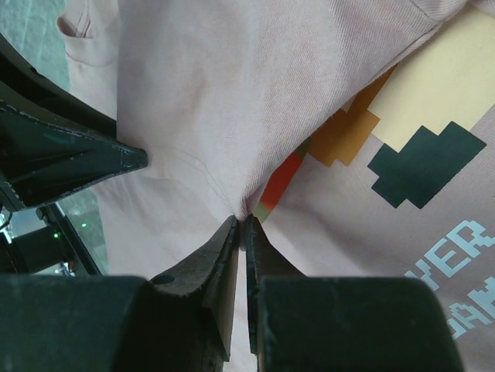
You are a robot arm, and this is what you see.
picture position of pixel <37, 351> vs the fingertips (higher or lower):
lower
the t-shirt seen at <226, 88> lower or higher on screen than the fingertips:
higher
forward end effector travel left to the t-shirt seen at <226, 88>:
2.4 in
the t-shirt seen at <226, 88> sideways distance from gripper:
0.4 in to the left
